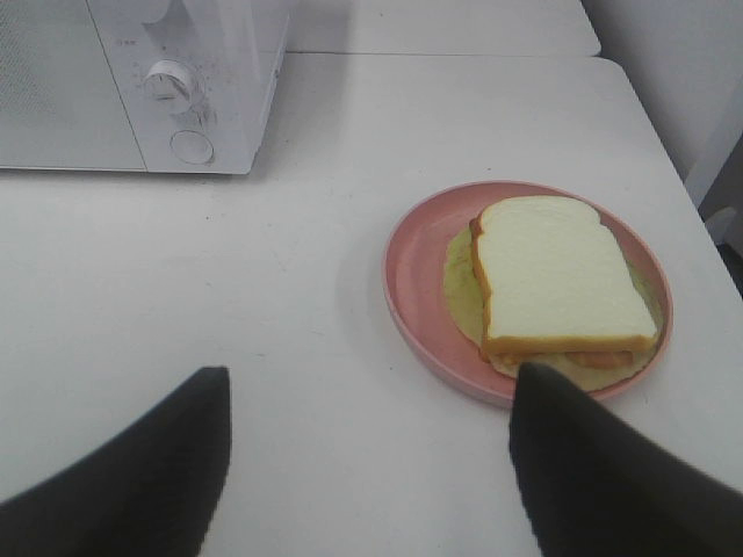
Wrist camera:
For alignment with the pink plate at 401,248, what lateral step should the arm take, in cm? right by 3.1
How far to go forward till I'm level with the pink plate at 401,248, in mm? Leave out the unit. 333
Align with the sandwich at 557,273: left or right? right
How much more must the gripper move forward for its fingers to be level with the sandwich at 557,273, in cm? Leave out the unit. 27.1
